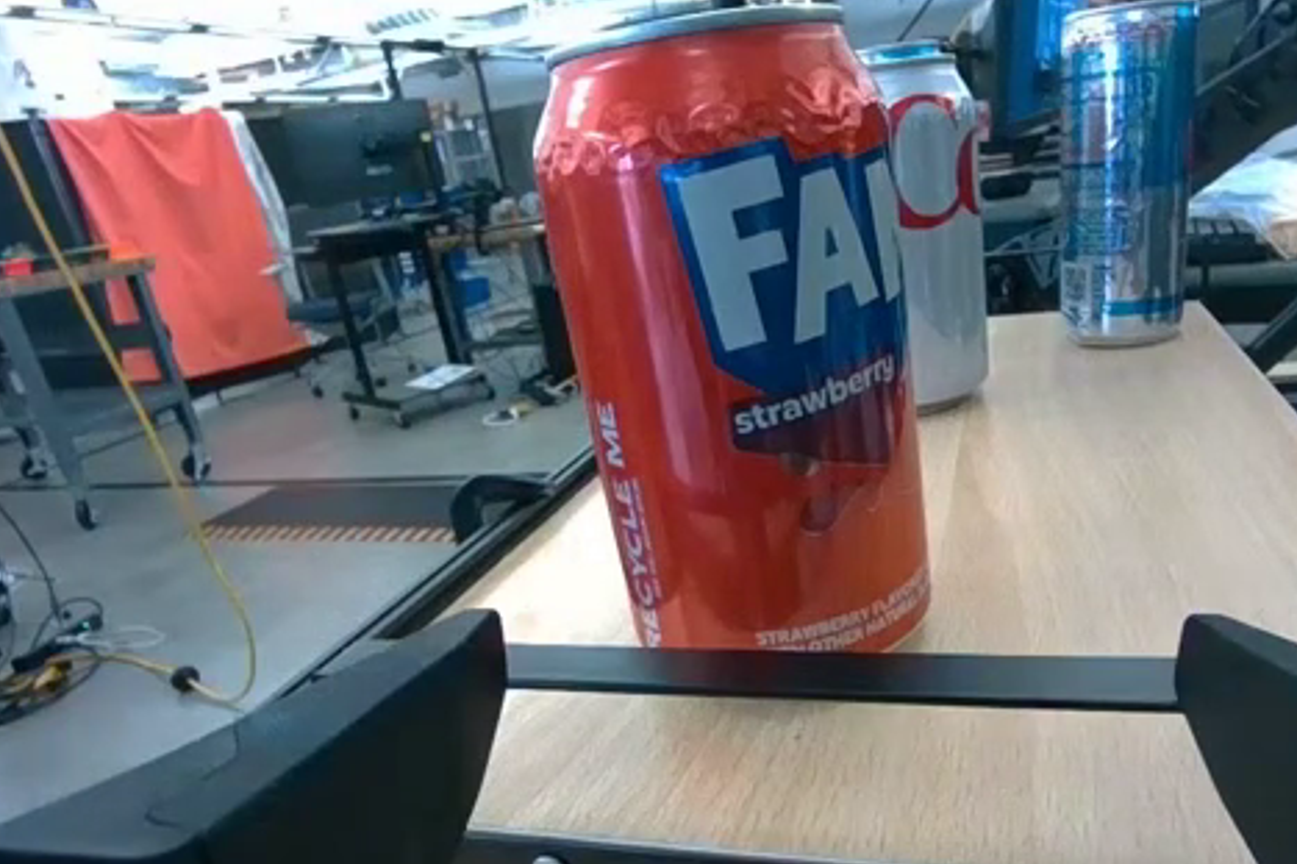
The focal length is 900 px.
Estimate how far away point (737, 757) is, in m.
0.157
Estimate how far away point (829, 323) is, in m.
0.179
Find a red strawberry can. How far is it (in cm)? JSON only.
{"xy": [742, 348], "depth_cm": 17.6}
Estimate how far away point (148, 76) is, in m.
4.991
